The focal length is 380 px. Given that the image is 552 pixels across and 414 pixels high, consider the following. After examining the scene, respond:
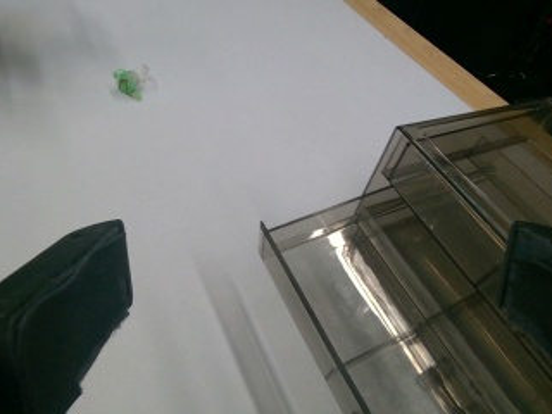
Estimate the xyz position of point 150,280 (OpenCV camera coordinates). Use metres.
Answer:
(-0.076, 0.045, 0.230)

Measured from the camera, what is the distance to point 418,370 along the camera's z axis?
21.6 centimetres

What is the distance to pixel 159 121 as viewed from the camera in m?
0.32

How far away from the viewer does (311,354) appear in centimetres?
21.2

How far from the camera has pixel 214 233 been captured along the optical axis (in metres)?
0.26

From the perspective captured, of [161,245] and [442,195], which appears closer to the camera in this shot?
[442,195]

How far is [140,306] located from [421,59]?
0.45m

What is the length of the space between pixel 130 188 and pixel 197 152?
0.06 meters

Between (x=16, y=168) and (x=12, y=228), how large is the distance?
0.06m

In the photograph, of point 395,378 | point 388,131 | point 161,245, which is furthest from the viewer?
point 388,131

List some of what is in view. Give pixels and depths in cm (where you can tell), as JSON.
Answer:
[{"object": "ring", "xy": [130, 81]}, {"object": "shallow drawer", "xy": [364, 318], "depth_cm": 23.2}]

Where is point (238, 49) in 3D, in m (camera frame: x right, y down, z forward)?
(-0.041, -0.176, 0.417)

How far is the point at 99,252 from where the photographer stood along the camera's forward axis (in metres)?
0.07

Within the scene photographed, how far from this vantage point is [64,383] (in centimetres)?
6.3

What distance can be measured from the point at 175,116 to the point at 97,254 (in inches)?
10.87

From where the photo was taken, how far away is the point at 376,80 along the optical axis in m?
0.41

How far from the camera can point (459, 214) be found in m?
0.17

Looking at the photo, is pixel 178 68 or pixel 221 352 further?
pixel 178 68
